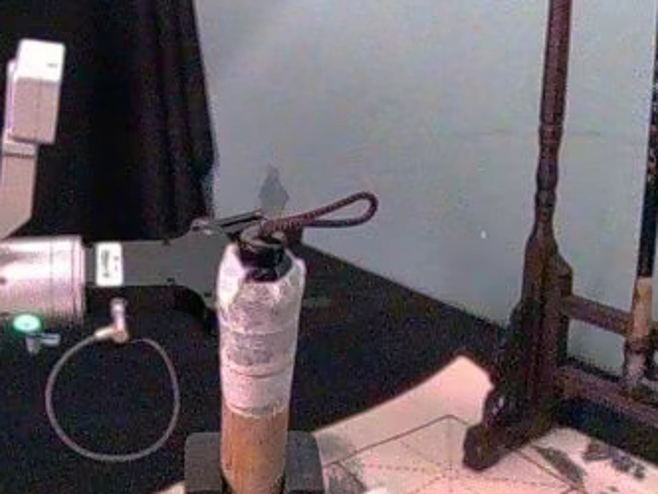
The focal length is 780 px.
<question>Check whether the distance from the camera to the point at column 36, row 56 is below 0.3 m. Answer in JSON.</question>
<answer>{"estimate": false}</answer>
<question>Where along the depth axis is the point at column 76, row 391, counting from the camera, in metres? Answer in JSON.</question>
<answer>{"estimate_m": 0.615}</answer>
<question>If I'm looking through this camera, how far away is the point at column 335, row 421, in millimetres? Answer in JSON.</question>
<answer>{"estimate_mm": 569}</answer>
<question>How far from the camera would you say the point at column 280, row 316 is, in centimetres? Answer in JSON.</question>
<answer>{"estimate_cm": 12.1}</answer>
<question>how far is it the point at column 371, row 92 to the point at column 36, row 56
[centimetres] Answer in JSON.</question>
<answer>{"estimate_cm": 45.9}</answer>
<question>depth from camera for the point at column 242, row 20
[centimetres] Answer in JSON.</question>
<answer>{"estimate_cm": 95.4}</answer>
